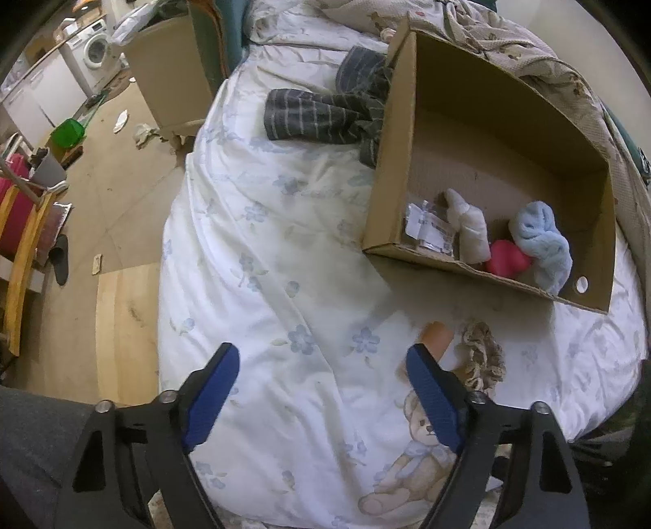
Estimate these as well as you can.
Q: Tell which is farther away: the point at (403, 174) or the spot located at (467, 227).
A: I'd go with the spot located at (467, 227).
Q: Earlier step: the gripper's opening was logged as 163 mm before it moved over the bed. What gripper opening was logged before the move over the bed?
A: The logged gripper opening was 163 mm.
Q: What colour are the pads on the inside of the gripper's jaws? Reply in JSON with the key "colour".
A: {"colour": "blue"}
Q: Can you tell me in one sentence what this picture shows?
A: A two-jawed gripper reaches over a bed with a white flowered sheet, where an open carton holds a few small items and a dark checked cloth and a knotted rope-like object lie nearby, with a cluttered room to the left.
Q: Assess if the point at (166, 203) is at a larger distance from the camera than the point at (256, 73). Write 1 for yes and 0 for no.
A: 1
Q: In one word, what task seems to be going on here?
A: Tidying
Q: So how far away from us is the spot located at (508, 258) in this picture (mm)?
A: About 198 mm from the camera.
